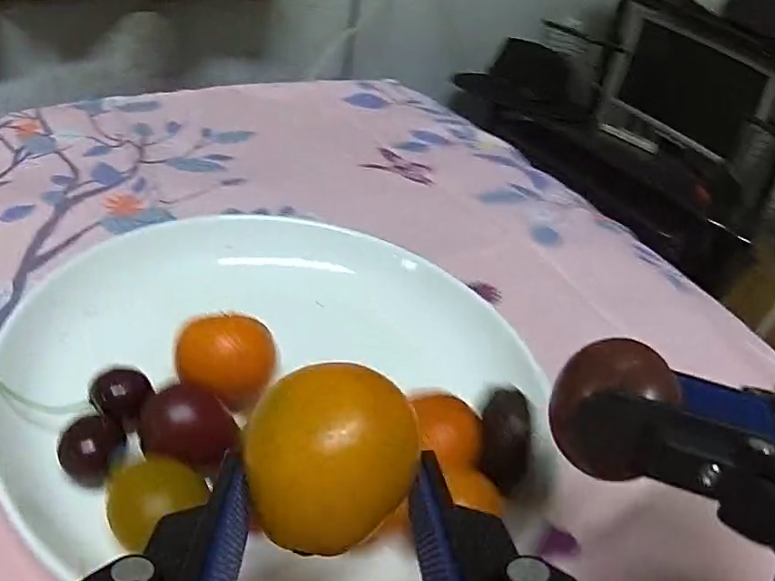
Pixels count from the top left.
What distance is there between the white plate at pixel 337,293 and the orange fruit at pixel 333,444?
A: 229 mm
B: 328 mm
A
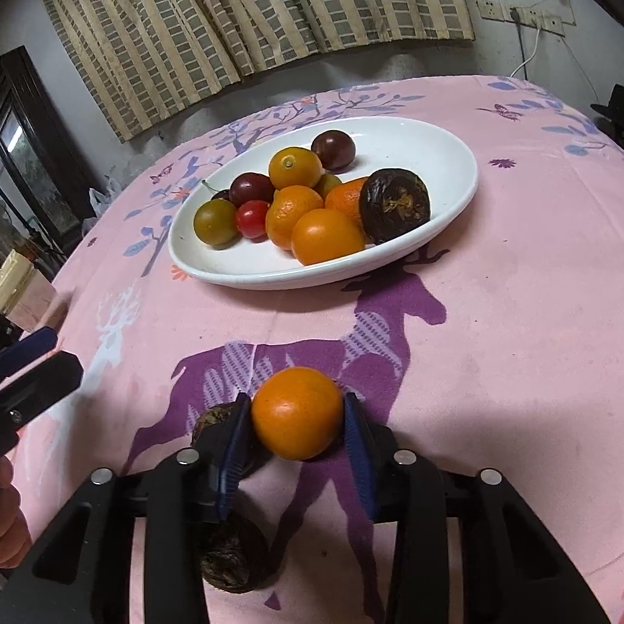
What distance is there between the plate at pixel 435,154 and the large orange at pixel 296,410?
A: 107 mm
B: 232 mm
B
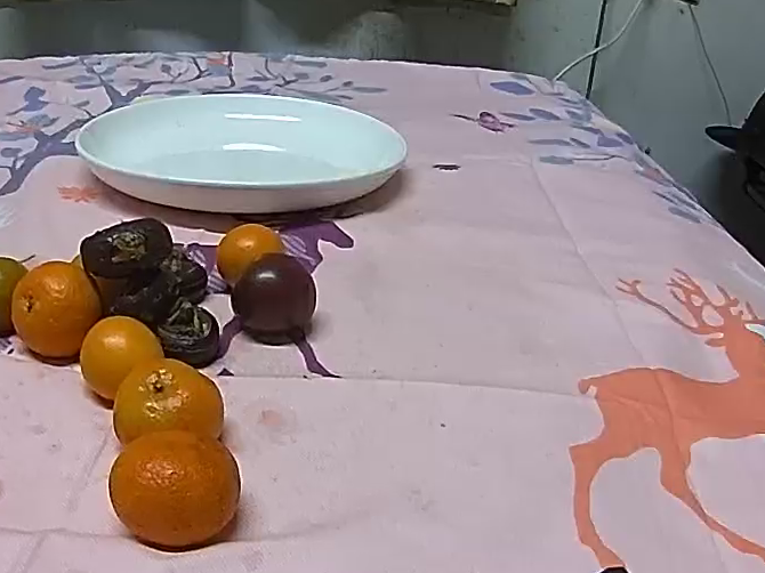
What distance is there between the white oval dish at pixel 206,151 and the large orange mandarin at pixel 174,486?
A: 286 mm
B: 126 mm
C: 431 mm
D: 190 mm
C
